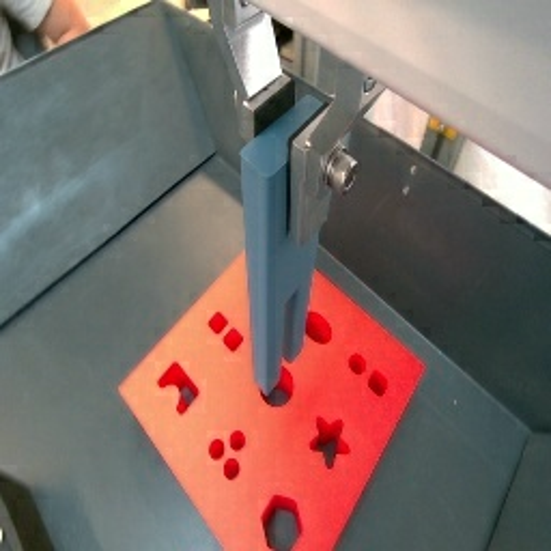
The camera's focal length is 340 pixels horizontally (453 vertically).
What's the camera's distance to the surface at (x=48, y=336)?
0.433 meters.

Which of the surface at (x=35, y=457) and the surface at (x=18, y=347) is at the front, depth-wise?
The surface at (x=35, y=457).

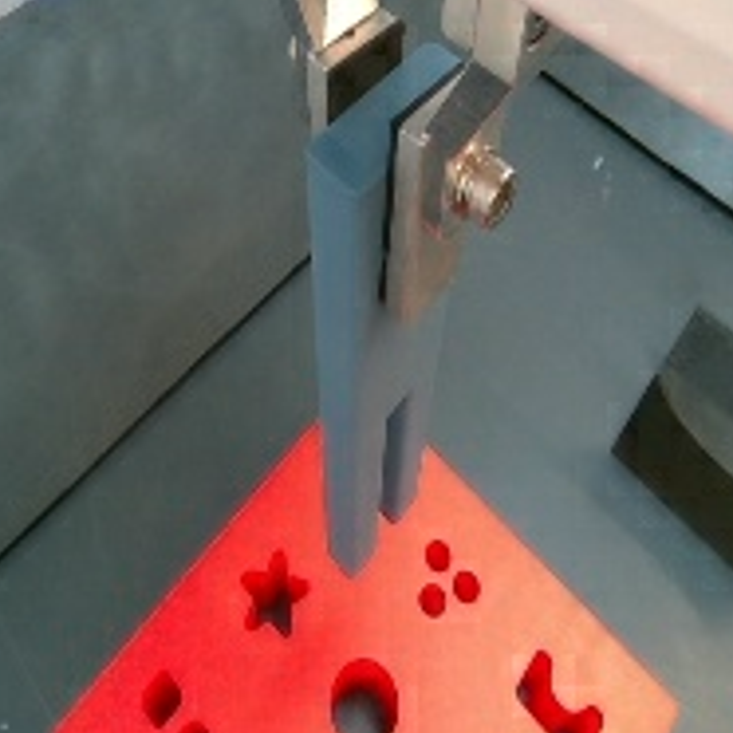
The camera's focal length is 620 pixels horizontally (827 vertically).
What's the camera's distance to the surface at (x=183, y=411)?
0.441 meters.

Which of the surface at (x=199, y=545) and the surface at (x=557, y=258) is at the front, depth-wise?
The surface at (x=199, y=545).

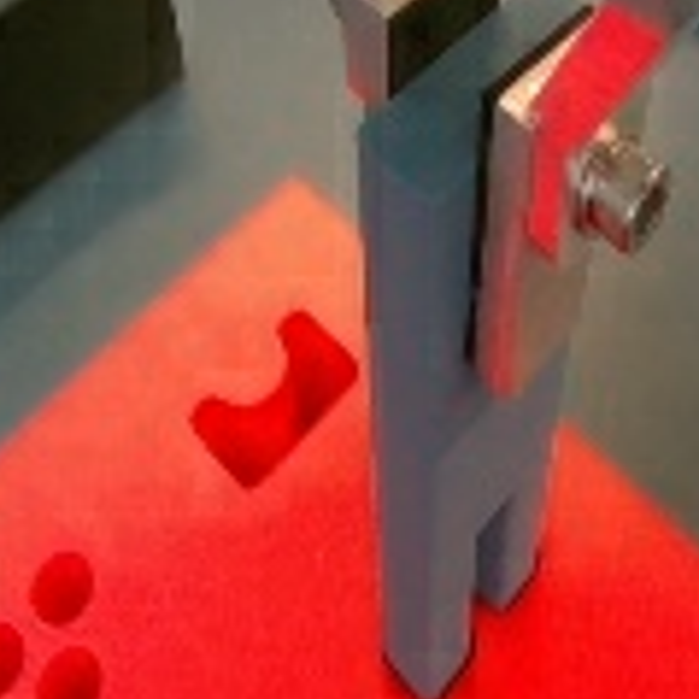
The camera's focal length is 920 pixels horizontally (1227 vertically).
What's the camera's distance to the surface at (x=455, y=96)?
0.128 meters.

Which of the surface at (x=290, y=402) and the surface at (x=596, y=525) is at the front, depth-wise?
The surface at (x=596, y=525).

